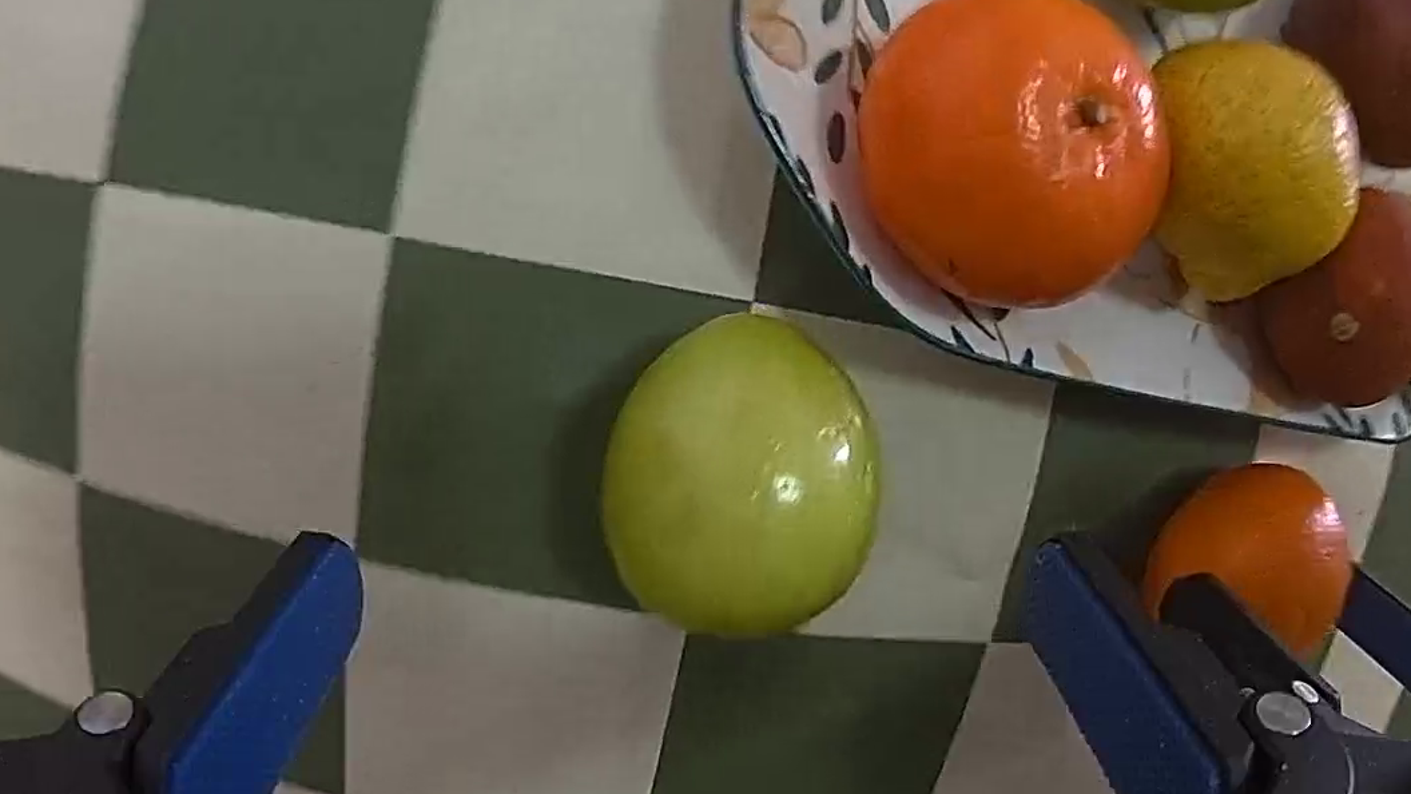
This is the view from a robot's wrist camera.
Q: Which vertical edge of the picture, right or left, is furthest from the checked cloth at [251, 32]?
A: Right.
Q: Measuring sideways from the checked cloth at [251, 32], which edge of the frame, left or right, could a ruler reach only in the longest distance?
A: Right.
